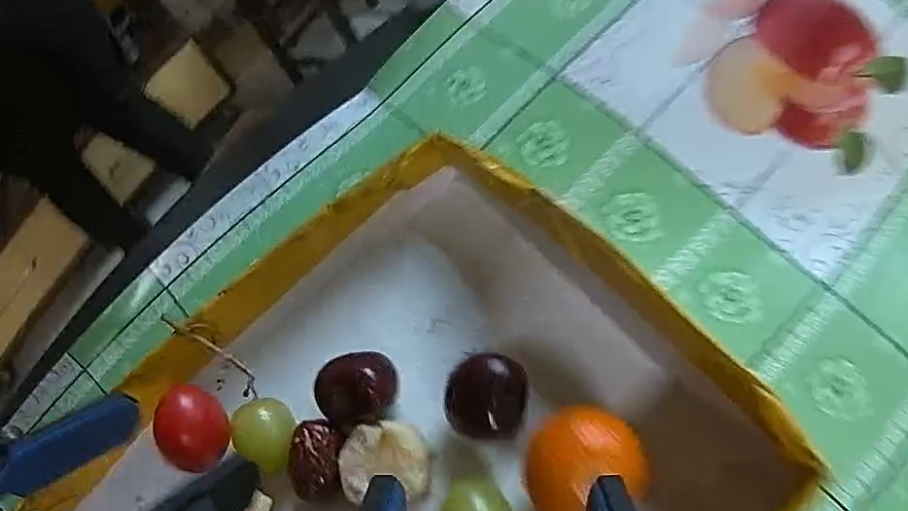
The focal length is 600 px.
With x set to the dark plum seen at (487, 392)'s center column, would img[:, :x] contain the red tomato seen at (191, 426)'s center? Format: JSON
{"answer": "yes"}

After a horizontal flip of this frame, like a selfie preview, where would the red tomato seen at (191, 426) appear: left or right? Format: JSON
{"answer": "right"}

